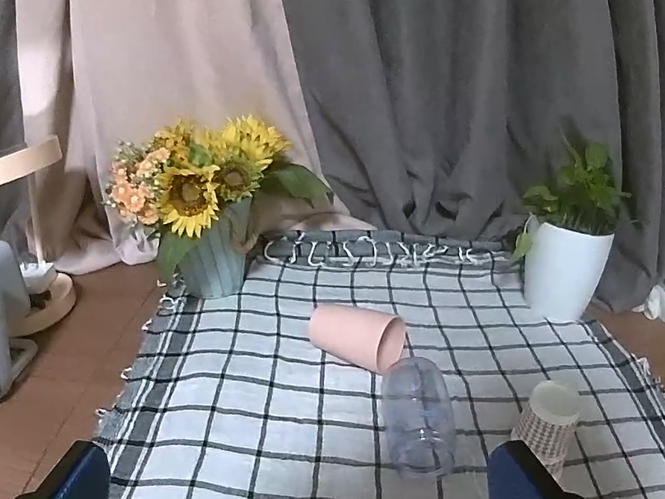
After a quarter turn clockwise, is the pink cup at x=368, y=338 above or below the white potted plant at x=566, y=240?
Above.

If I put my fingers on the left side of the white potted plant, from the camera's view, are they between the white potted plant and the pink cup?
Yes.

